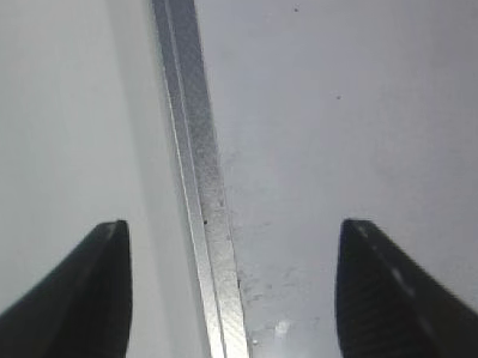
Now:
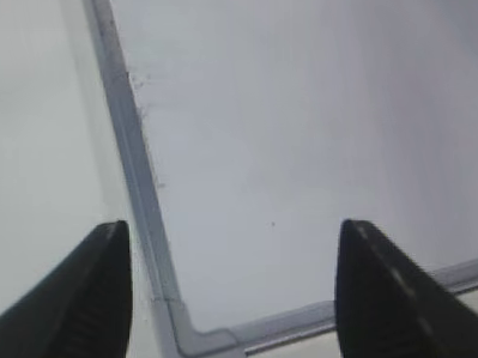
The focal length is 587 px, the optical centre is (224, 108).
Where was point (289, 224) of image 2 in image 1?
out of view
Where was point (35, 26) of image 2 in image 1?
[95, 207]
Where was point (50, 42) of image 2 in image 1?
hidden
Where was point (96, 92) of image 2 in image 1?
[186, 308]
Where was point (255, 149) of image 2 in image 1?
out of view
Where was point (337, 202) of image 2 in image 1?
out of view
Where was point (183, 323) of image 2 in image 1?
out of view
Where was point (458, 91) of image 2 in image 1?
out of view
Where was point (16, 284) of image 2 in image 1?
out of view
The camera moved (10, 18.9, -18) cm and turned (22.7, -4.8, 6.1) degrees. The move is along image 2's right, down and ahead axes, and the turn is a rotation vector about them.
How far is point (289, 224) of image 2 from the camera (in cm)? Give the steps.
Match in image 1: out of view, so can't triangulate
Depth ≈ 37.3 cm
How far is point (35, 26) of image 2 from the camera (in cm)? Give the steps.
Match in image 1: (95, 207)
Lens distortion: small
With the camera's turn undone = (95, 207) rotated by (-22.7, 4.8, -6.1) degrees = (156, 488)
Parallax in y = 488 − 26 = 462 px
Pixels from centre = 488 − 108 = 380 px
Depth = (focal length × move down − pixels from centre × move ahead) / parallax = (587 × 18.9 − 380 × (-18)) / 462 = (11094.3 − (-6840)) / 462 = 17934.3 / 462 = 38.8 cm
